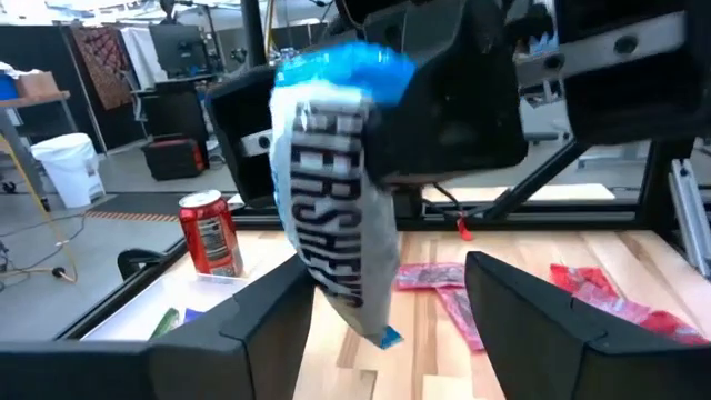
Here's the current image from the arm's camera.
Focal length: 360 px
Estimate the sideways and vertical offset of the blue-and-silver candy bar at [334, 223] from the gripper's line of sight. 1.5 cm left / 2.5 cm up
